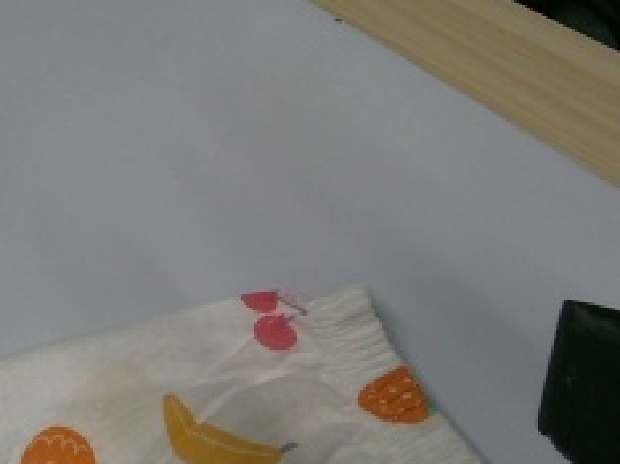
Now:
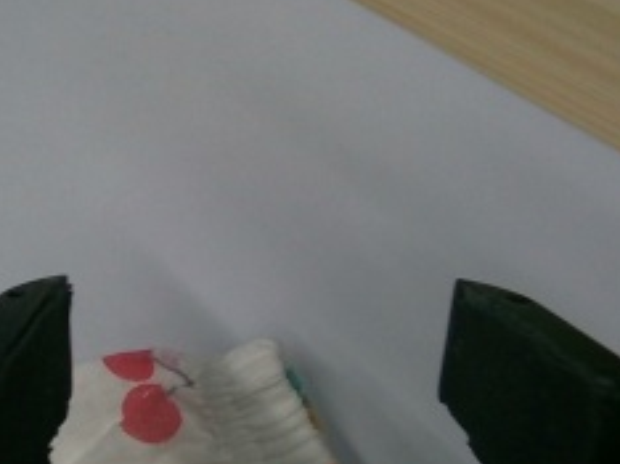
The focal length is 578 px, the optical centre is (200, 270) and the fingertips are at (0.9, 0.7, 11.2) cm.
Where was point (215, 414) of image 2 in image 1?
[323, 334]
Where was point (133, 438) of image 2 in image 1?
[264, 348]
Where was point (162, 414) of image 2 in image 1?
[284, 334]
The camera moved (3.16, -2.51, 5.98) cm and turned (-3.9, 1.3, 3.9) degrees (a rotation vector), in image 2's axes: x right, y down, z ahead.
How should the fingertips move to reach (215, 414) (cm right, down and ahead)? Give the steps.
In image 1: (323, 334)
Lens distortion: small
Corrected for the turn = (323, 334) rotated by (3.9, -1.3, -3.9) degrees = (312, 286)
Disparity in y = 286 − 414 = -128 px
Pixels from centre = 286 − 270 = 16 px
Depth = (focal length × move down − pixels from centre × move ahead) ÷ disparity = (578 × (-2.51) − 16 × 5.98) ÷ (-128) = (-1450.78 − 95.68) ÷ (-128) = -1546.46 ÷ (-128) = 12.1 cm
Right of the camera = (x − centre x) × depth ÷ focal length = (215 − 200) × 12.1 ÷ 578 = 0.3 cm
Down from the camera = (y − centre y) × depth ÷ focal length = (414 − 270) × 12.1 ÷ 578 = 3.0 cm
From the fingertips = (right, down, depth) − fingertips = (0.3, 3.0, 12.1) − (0.9, 0.7, 11.2) = (-0.6, 2.3, 0.9) cm
Is that point where the fingertips would close? no
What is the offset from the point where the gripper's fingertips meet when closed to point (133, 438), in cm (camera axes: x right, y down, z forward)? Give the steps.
In image 1: (264, 348)
Lens distortion: small
Corrected for the turn = (264, 348) rotated by (3.9, -1.3, -3.9) degrees = (254, 304)
Disparity in y = 304 − 438 = -134 px
Pixels from centre = 304 − 270 = 34 px
Depth = (focal length × move down − pixels from centre × move ahead) ÷ disparity = (578 × (-2.51) − 34 × 5.98) ÷ (-134) = (-1450.78 − 203.32) ÷ (-134) = -1654.1 ÷ (-134) = 12.3 cm
Right of the camera = (x − centre x) × depth ÷ focal length = (133 − 200) × 12.3 ÷ 578 = -1.4 cm
Down from the camera = (y − centre y) × depth ÷ focal length = (438 − 270) × 12.3 ÷ 578 = 3.6 cm
From the fingertips = (right, down, depth) − fingertips = (-1.4, 3.6, 12.3) − (0.9, 0.7, 11.2) = (-2.3, 2.9, 1.1) cm
Is that point where the fingertips would close? no
